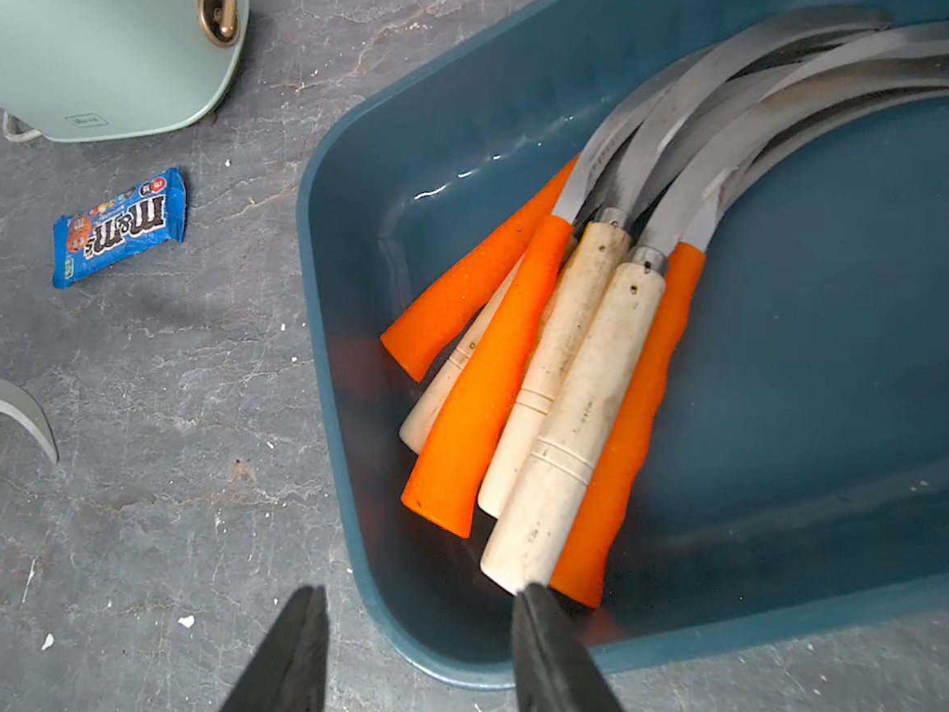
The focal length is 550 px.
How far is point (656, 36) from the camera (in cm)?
27.7
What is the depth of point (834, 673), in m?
0.205
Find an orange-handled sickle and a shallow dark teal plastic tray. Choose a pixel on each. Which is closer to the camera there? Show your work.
Orange-handled sickle: at (441, 312), depth ≈ 28.6 cm
Shallow dark teal plastic tray: at (935, 428), depth ≈ 20.9 cm
Compare the depths: 20.9 < 28.6
Answer: shallow dark teal plastic tray
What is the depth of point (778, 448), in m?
0.227
